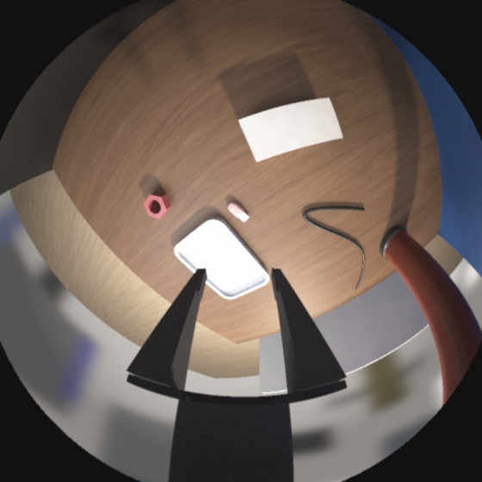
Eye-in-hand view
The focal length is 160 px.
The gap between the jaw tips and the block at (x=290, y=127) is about 16.6cm.
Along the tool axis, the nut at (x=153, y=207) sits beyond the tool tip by 12.6cm.
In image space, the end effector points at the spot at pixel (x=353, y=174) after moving up.
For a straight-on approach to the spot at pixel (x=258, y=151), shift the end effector 2.1cm to the right and 10.7cm up.
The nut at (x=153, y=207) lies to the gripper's left.
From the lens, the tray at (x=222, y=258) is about 30.3cm away.
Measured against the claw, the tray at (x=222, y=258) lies left.
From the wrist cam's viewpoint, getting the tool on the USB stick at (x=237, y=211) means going up.
